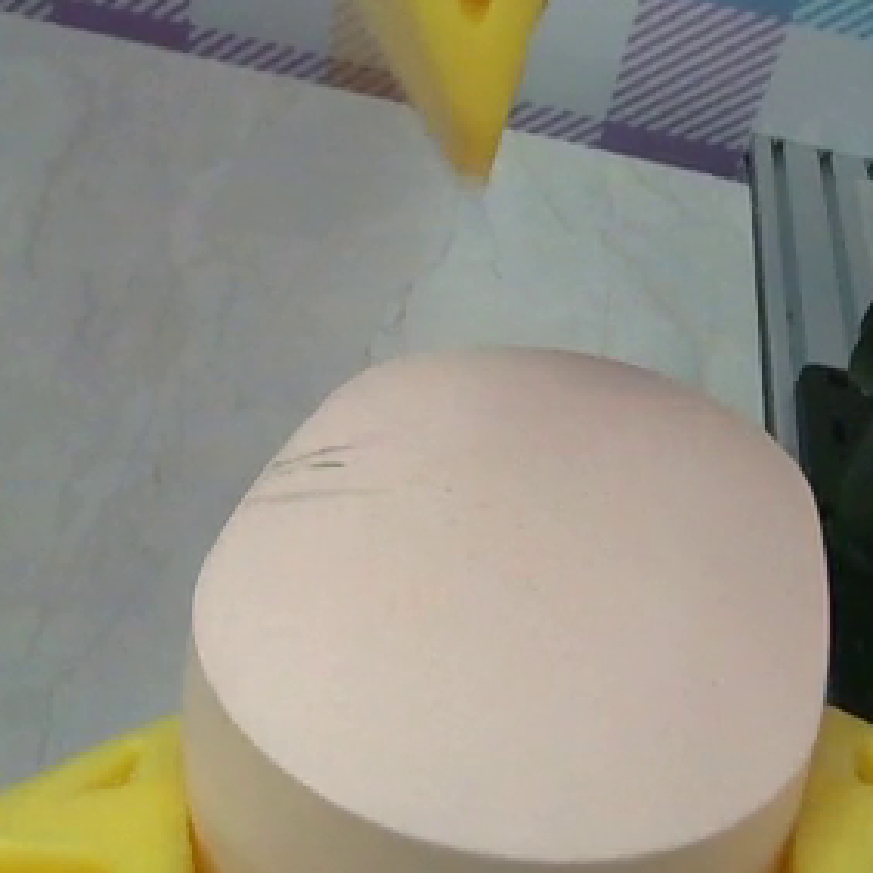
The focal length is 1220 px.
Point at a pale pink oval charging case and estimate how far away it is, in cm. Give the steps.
Pixel: (506, 670)
Edge pixels: (188, 699), (819, 725)
Size in the image = sqrt((819 - 188)^2 + (725 - 699)^2) = 632 px
Physical size ≈ 3.6 cm
Distance from the camera = focal length * physical size / size in the image = 1220 * 3.6 / 632 = 6.9 cm
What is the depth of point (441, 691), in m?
0.07
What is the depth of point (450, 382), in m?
0.09
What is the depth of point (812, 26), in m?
0.70
